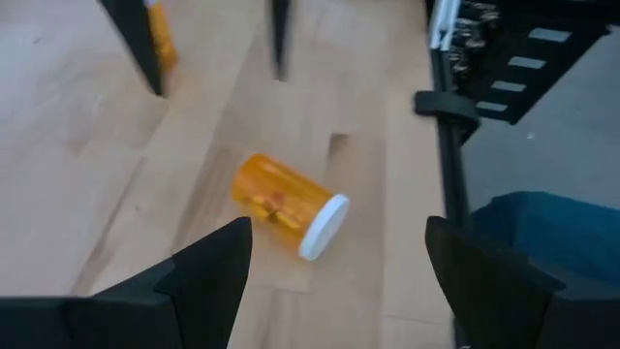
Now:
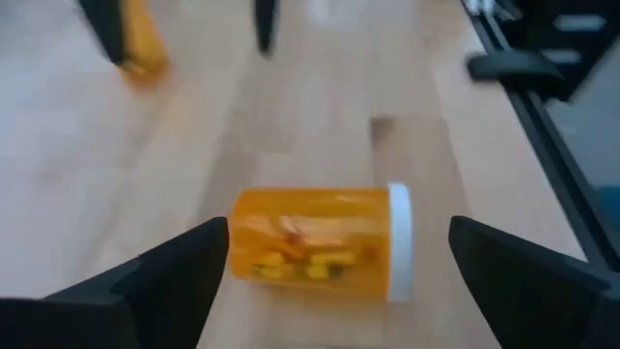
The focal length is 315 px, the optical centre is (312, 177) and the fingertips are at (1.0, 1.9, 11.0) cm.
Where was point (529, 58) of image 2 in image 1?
[461, 102]
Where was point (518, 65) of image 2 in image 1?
[451, 106]
